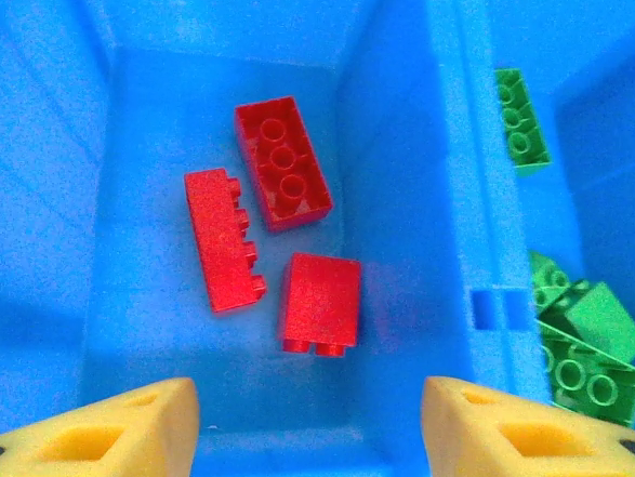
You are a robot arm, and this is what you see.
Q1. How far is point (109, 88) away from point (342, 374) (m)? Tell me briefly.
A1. Straight line: 0.193 m.

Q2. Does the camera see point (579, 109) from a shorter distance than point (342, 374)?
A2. no

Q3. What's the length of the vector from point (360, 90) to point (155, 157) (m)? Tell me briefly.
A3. Just about 0.111 m.

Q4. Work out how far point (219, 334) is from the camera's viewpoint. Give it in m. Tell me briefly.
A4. It's roughly 0.204 m from the lens.

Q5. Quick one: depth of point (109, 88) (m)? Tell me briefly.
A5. About 0.222 m.

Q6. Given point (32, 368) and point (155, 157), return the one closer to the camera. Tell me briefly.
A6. The closer one is point (32, 368).

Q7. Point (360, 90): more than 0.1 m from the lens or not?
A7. yes

